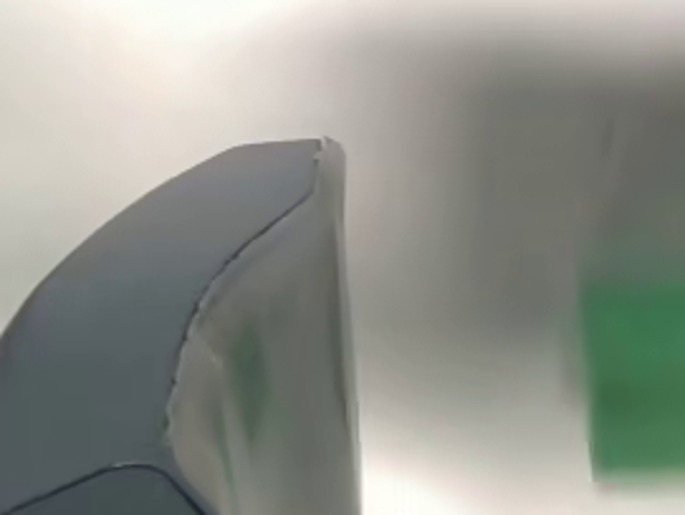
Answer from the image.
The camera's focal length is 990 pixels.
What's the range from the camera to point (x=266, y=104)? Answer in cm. About 25.1 cm
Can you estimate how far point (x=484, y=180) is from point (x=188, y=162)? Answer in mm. About 79 mm
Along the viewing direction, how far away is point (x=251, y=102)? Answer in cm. About 25.1 cm
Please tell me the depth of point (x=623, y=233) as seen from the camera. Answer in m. About 0.266 m
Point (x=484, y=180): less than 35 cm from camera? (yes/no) Yes
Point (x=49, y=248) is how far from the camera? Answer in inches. About 11.4 in
